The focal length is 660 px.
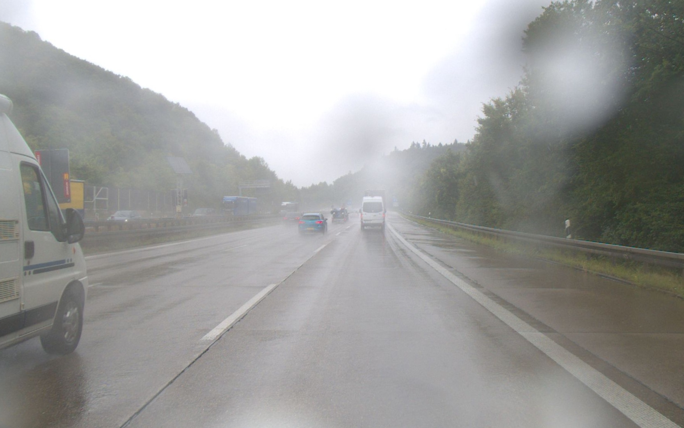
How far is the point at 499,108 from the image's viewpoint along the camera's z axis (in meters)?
48.2

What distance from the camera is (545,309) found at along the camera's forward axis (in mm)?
10175

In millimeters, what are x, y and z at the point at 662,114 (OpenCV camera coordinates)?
(10288, -3034, 20907)

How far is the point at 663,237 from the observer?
74.8 ft

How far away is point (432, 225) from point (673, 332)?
51214 millimetres

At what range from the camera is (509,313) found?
974 centimetres

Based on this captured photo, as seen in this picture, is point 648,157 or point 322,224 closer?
point 648,157

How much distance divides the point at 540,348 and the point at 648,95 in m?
16.3

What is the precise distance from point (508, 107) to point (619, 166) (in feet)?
69.5

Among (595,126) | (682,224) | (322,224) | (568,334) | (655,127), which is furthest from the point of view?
(322,224)

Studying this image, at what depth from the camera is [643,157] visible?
22712 mm

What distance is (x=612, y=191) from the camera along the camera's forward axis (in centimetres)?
2473

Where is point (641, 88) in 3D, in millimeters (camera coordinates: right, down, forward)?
(9832, -3916, 21422)

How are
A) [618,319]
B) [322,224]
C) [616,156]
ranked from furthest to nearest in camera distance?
[322,224], [616,156], [618,319]

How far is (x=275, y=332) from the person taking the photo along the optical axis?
8.23m

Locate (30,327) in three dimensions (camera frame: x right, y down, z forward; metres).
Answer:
(-2.79, 0.97, 6.05)

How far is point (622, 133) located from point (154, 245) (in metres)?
21.2

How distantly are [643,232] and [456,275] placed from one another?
419 inches

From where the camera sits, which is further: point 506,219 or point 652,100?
point 506,219

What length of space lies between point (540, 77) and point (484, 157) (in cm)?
2208

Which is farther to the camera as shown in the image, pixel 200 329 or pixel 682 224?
pixel 682 224

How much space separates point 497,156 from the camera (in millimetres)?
45317

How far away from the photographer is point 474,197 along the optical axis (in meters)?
65.0
